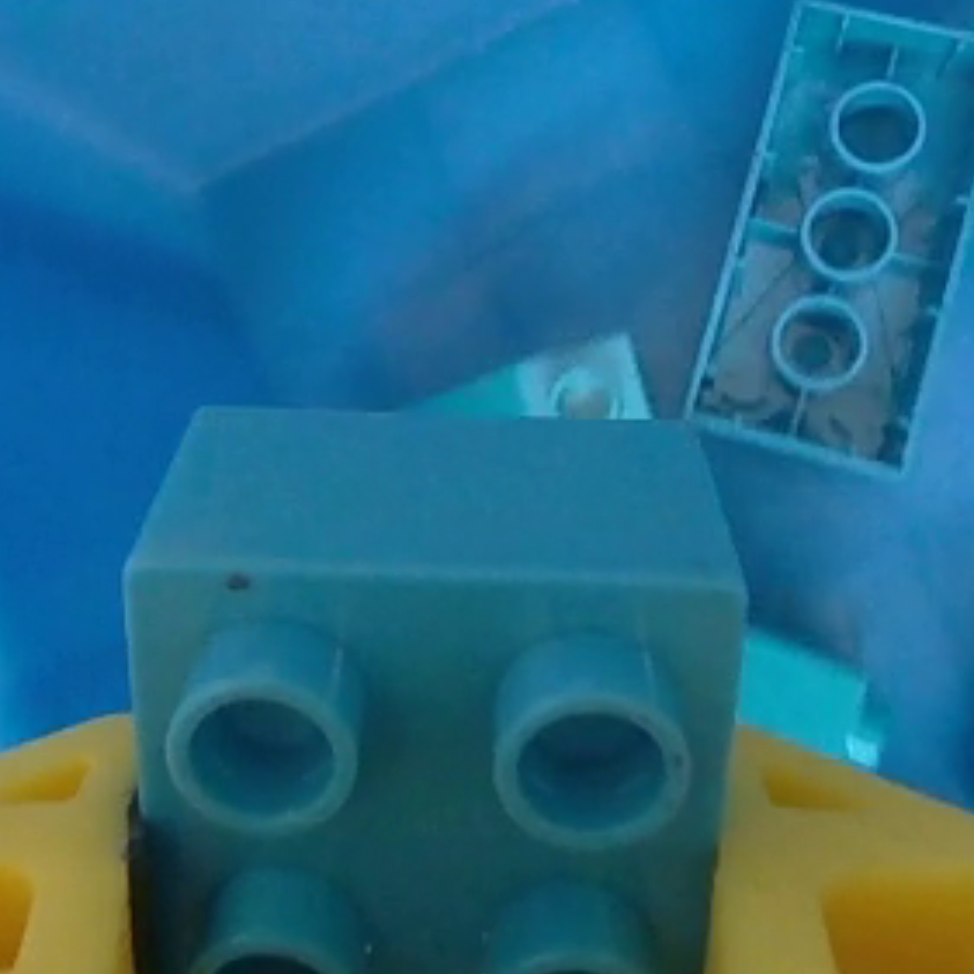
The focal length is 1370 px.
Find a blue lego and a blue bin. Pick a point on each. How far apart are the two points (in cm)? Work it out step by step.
Blue lego: pixel (435, 646), depth ≈ 6.9 cm
Blue bin: pixel (282, 15), depth ≈ 18.8 cm
Gap across the image ≈ 6.0 cm
Depth gap = 18.8 − 6.9 = 11.9 cm
Total distance = √(gap across the image² + depth gap²) = √(6.0² + 11.9²) = 13.3 cm
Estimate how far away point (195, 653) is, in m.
0.071
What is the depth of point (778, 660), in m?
0.180
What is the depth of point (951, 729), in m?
0.200
